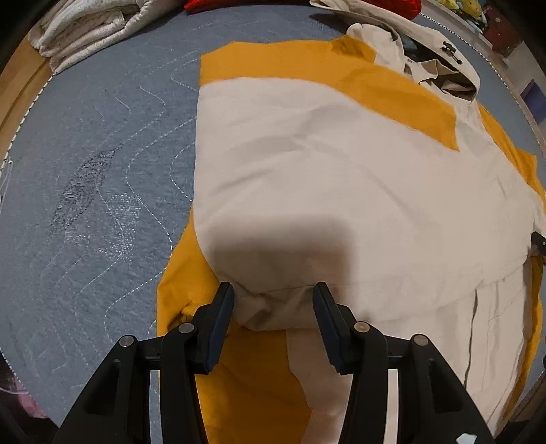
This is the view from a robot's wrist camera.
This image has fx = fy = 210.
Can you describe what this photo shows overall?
A piece of clothing in pale off-white and mustard yellow is laid out, partly folded, on a blue-grey quilted surface. Black gripper fingers reach in from the bottom, and another dark mechanical part shows at the right edge. Other fabric items lie along the top of the view.
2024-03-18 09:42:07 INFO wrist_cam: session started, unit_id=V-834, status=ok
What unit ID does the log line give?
V-834
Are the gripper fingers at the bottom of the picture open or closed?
Open
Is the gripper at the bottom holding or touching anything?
Its fingertips are over the fabric, but it isn't clearly gripping anything.
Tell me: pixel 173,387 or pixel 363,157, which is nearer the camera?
That would be pixel 173,387.
